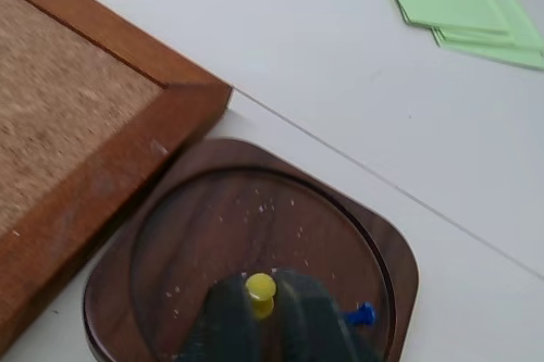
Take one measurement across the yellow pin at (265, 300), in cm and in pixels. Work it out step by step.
Physical size ≈ 1.0 cm
Edge pixels: (256, 273), (270, 315)
Size in pixels = √((270 - 256)² + (315 - 273)²) = 44 px
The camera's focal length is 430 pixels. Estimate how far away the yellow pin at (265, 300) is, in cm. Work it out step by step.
Depth = focal length · physical size / size in pixels = 430 · 1.0 / 44 = 9.8 cm
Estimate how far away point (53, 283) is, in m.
0.113
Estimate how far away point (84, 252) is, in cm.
12.0
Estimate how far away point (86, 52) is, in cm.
15.3
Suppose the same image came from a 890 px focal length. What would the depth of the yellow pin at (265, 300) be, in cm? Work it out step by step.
Depth = focal length · physical size / size in pixels = 890 · 1.0 / 44 = 20.2 cm
